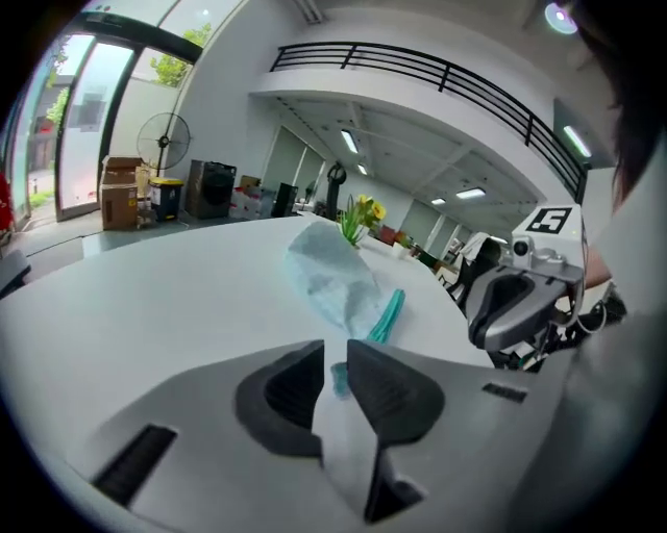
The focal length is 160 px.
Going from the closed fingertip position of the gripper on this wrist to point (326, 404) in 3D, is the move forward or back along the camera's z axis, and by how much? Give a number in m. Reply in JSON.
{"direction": "back", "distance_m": 0.022}

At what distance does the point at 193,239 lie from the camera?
19.6cm

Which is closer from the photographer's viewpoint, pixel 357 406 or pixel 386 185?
pixel 357 406

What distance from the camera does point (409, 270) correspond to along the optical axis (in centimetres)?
48.3

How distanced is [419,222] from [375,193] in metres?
1.854

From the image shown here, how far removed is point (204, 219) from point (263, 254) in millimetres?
2611

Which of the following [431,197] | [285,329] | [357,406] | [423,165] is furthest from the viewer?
[431,197]

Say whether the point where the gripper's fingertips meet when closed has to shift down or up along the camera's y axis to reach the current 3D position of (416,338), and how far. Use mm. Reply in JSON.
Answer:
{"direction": "down", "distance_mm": 49}

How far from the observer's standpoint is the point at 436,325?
0.236 m

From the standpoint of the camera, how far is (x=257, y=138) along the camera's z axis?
2.625 metres

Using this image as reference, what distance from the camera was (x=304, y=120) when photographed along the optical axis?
10.577 feet

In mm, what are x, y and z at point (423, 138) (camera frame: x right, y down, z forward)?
(1647, -2313, 2185)

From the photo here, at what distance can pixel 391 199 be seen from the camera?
16.631ft

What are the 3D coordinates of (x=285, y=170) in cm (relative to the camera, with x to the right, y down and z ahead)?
(-139.6, -268.6, 395.9)

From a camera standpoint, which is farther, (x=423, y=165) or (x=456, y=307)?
(x=423, y=165)

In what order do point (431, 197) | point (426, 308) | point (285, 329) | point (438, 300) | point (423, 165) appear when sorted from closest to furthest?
point (285, 329) → point (426, 308) → point (438, 300) → point (423, 165) → point (431, 197)

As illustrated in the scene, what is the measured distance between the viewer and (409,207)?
195.52 inches

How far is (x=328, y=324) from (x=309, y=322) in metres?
0.022

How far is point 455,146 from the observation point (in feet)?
6.044

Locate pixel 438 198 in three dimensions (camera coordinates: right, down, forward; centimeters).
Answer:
(349.0, -221.8, 445.9)

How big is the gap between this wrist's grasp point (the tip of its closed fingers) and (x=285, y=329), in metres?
0.060

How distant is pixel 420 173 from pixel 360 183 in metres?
2.210

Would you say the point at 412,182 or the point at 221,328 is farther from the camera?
the point at 412,182

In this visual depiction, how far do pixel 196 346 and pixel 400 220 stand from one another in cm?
585.3

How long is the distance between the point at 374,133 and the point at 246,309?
3.850 meters

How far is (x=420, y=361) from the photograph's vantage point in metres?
0.066

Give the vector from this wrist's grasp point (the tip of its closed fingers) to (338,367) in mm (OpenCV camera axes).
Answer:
(-5, 32, 4)
